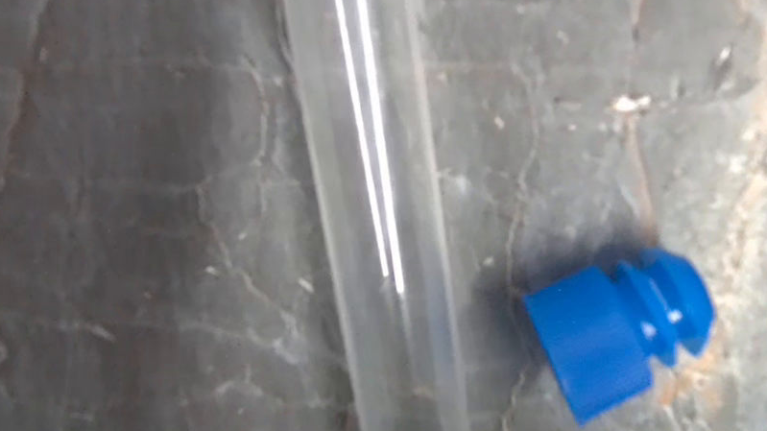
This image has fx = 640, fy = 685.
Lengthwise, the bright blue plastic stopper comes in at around 0.8 inches.
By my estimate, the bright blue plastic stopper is 2.9 inches from the camera.
